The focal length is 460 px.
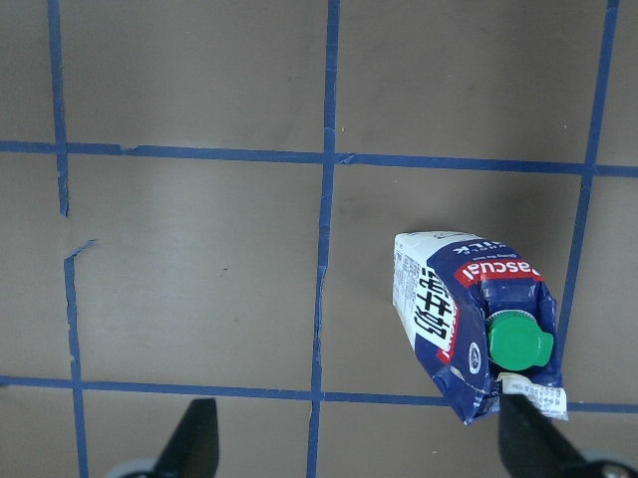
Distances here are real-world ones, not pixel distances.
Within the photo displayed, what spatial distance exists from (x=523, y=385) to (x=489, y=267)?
2.68 inches

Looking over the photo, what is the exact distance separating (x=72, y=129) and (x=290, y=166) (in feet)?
0.657

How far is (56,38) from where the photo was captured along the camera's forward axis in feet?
1.322

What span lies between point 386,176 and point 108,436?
0.391 meters

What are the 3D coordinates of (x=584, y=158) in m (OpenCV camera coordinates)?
(0.238, -0.073, 0.418)

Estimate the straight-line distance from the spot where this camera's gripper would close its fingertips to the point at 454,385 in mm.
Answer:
140

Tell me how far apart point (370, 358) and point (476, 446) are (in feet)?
0.487

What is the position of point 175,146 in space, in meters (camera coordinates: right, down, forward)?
(-0.132, -0.084, 0.421)

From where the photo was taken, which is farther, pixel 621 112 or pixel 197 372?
pixel 197 372

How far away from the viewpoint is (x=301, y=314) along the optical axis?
0.453m

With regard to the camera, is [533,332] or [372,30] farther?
[372,30]

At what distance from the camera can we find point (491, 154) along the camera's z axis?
418 mm

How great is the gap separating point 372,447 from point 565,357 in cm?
21.5

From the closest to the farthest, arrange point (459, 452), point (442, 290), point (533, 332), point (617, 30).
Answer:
point (533, 332) → point (442, 290) → point (617, 30) → point (459, 452)

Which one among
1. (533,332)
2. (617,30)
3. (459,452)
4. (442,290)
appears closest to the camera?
(533,332)

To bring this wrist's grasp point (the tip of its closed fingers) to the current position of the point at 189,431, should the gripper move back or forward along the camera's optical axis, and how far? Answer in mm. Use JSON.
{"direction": "back", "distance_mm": 37}

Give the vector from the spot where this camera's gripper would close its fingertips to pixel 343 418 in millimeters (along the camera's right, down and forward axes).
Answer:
(11, 127, 315)

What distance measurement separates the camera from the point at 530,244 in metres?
0.435

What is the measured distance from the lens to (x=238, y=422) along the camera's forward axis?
478 millimetres

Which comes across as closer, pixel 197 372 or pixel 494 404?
pixel 494 404

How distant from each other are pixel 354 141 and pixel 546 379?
0.824ft

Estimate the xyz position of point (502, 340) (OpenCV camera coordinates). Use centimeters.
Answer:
(9.9, 5.5, 25.3)

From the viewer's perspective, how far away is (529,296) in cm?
26.4

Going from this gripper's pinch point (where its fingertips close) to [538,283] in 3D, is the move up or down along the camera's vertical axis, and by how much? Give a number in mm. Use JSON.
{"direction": "up", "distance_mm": 32}

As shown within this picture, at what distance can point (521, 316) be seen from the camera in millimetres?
253

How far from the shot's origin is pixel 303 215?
43.2 centimetres

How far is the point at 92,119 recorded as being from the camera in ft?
1.369
